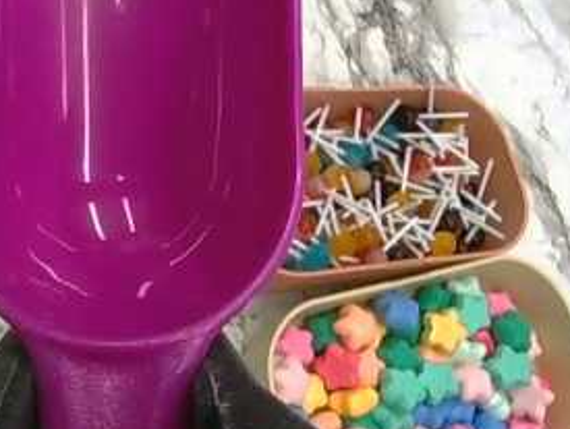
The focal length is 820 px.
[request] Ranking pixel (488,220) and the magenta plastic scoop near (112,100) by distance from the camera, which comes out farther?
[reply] The more distant is pixel (488,220).
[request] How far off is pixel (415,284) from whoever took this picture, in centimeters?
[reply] Estimated at 43.0 centimetres.
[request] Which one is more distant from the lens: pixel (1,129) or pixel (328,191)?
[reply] The more distant is pixel (328,191).
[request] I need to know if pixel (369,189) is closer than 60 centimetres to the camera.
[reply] Yes.
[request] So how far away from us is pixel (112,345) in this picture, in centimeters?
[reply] I'd estimate 11.2 centimetres.
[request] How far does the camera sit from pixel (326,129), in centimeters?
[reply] 46.5 centimetres or so.
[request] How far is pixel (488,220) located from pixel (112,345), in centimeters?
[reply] roughly 39.8 centimetres
